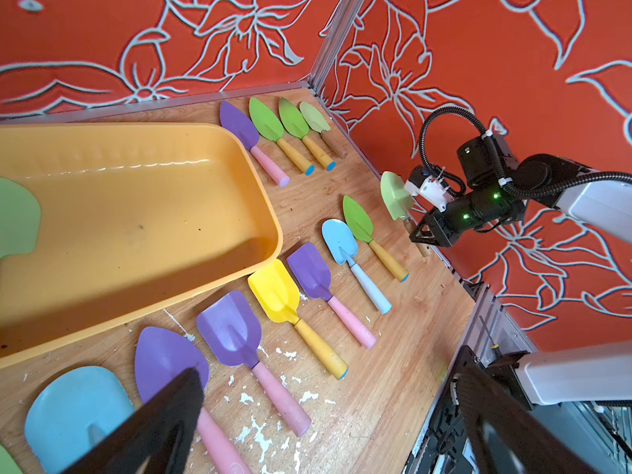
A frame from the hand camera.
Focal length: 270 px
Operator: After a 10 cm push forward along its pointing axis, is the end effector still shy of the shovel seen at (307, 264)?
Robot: yes
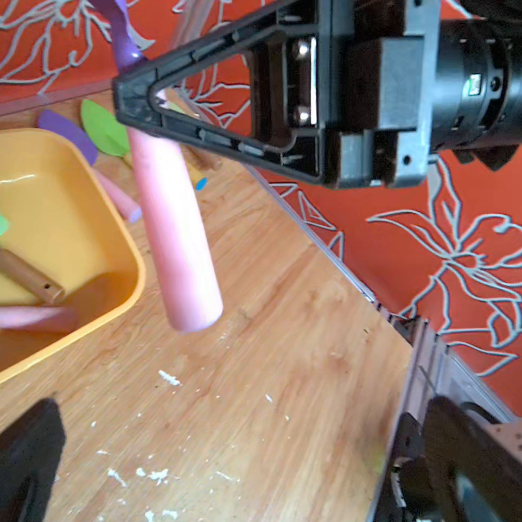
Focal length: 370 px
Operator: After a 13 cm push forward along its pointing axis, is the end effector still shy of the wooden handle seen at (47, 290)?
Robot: yes
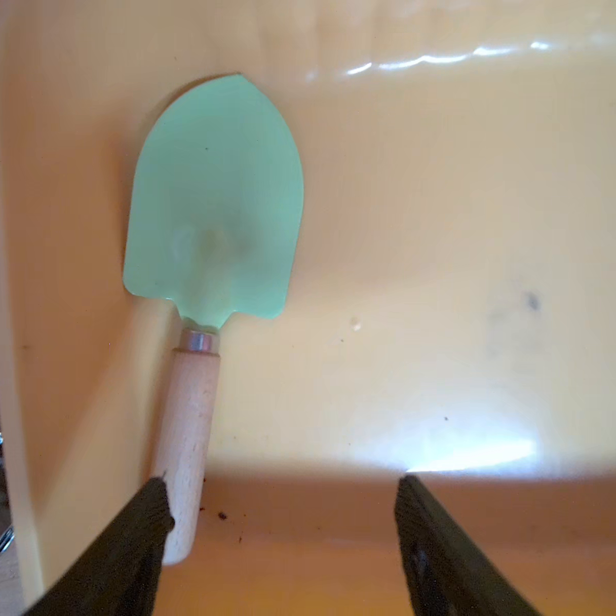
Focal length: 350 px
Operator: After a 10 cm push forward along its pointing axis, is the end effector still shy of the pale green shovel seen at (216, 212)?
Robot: no
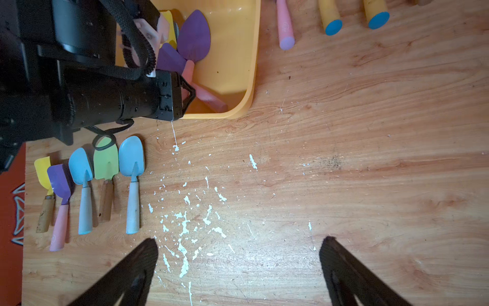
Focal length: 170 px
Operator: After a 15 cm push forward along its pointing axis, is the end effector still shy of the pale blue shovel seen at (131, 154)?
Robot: yes
